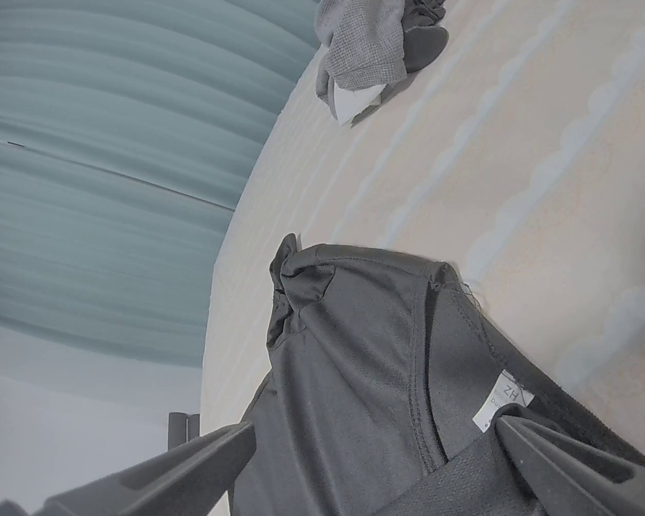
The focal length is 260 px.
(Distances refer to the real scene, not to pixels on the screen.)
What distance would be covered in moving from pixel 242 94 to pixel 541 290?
4.982ft

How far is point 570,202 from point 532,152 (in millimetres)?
41

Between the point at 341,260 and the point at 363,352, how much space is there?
81 mm

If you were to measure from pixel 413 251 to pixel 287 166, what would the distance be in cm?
50.3

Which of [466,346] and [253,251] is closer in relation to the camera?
[466,346]

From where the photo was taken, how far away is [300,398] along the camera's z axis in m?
0.243

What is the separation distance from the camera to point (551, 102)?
112 millimetres

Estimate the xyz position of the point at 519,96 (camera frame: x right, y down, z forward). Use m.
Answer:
(0.123, -0.113, 0.133)

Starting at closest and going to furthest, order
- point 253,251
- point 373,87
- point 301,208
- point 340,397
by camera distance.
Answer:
point 340,397 → point 373,87 → point 301,208 → point 253,251

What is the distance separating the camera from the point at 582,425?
60mm

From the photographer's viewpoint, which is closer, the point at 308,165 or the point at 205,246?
the point at 308,165

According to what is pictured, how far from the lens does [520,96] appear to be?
0.435 ft

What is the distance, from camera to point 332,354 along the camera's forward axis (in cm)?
20.8

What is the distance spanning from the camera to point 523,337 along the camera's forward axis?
0.098 m

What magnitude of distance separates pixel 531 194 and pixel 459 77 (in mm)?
144

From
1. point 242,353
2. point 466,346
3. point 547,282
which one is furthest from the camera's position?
point 242,353

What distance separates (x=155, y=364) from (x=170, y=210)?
5.060 ft

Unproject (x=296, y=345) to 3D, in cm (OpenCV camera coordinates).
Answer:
(-3.0, 9.5, 28.2)

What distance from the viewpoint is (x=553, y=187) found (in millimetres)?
103

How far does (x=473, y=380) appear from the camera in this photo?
0.365 feet

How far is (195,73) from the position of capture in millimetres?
1145

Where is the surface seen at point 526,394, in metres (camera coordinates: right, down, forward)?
(0.088, 0.059, 0.085)

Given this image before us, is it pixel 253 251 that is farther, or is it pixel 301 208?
pixel 253 251
